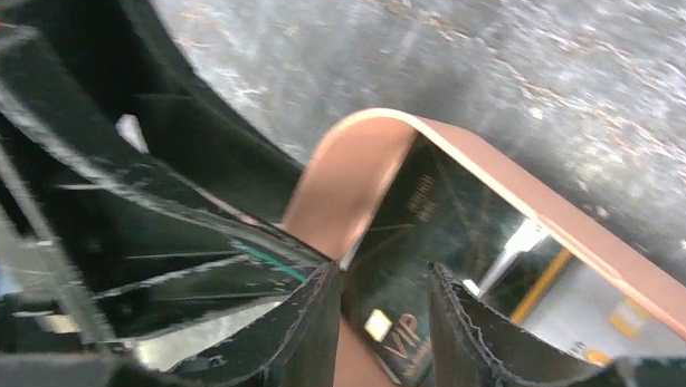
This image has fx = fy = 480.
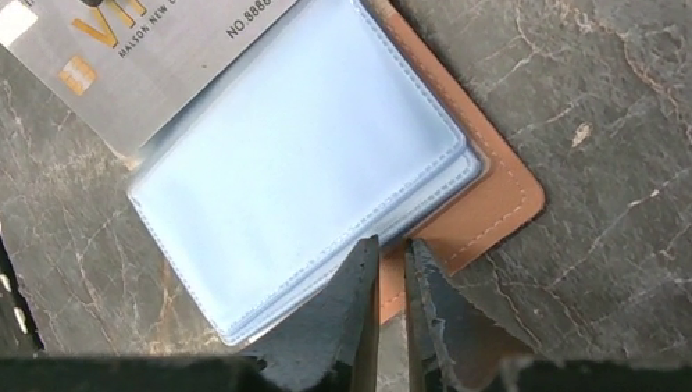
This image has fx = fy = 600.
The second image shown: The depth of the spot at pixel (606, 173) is 13.1 centimeters.
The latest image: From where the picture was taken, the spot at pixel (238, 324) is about 17.8 centimeters away.
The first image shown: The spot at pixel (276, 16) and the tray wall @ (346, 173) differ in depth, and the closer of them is the tray wall @ (346, 173).
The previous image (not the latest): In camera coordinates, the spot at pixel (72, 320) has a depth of 16.1 centimeters.
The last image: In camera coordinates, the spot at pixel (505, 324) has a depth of 15.0 centimeters.
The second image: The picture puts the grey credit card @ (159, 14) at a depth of 16.2 centimeters.
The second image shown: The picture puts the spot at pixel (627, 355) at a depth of 13.6 centimeters.
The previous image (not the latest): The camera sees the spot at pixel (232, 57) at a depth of 30.4 centimeters.
